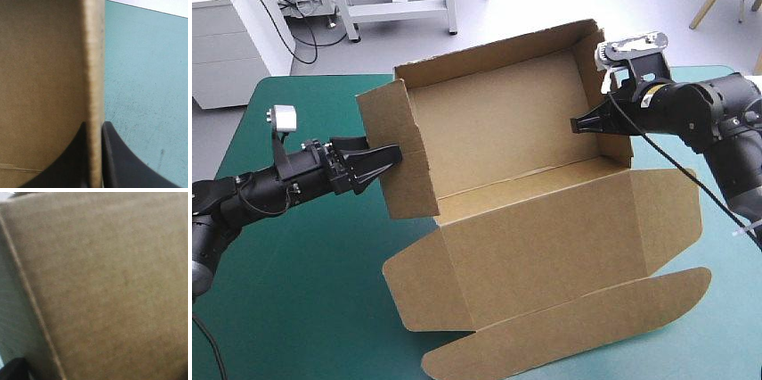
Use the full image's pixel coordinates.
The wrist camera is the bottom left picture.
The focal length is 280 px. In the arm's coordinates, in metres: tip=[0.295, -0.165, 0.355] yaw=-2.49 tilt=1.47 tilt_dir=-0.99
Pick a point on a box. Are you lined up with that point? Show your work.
Box: pixel (125, 293)
Where the gripper would land, going straight down: (115, 374)
Offset right in the image ~ -0.021 m, ignoring height (the point only appears right of the landing spot because of the viewpoint)
Offset up in the image ~ -0.003 m
Image right, in the arm's axes = (cos(yaw), sin(yaw)) = (cos(-2.49), sin(-2.49)) = (-0.795, -0.606)
Image up, in the arm's axes = (-sin(yaw), cos(yaw)) = (0.606, -0.795)
Move = offset right * image right + offset up * image up = -0.021 * (-0.795, -0.606) + (-0.003) * (0.606, -0.795) = (0.015, 0.015) m
Target = tip + move = (0.295, -0.165) + (0.015, 0.015) = (0.310, -0.150) m
Length of the move = sqrt(0.015**2 + 0.015**2) = 0.021 m
Lined up (within 0.02 m)? 0.021 >= 0.02, so no
